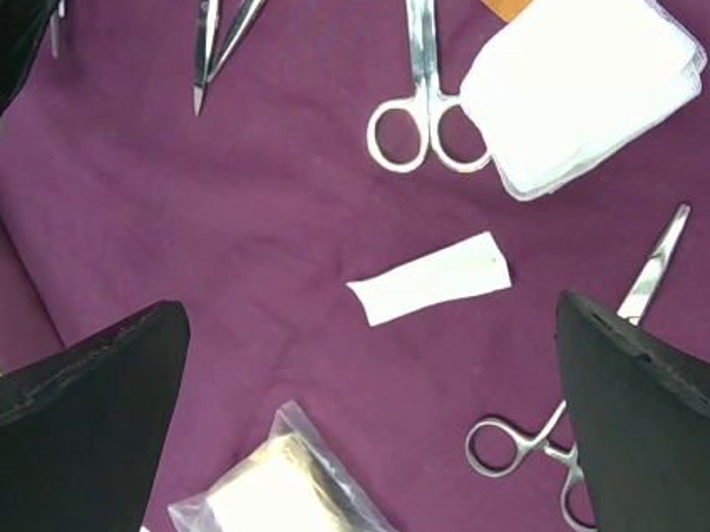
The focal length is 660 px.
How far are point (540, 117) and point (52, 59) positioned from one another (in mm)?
250

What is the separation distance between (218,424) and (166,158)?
14.0cm

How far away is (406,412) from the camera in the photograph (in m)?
0.292

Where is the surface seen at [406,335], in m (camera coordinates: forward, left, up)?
(0.279, -0.022, -0.029)

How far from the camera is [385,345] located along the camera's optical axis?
28.5 centimetres

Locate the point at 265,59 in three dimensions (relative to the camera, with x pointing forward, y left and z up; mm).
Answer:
(268, 36, 85)

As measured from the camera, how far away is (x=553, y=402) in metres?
0.255

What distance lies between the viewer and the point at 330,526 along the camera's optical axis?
0.319 meters

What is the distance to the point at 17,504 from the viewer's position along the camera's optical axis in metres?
0.087

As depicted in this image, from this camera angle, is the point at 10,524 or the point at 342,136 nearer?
the point at 10,524

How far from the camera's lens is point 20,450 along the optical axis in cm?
8.7

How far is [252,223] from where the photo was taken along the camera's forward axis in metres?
0.299

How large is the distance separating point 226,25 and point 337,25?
0.053m

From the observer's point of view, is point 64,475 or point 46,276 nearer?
point 64,475

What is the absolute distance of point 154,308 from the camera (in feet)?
0.457

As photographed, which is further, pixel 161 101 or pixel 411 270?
pixel 161 101

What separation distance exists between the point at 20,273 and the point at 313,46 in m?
0.238
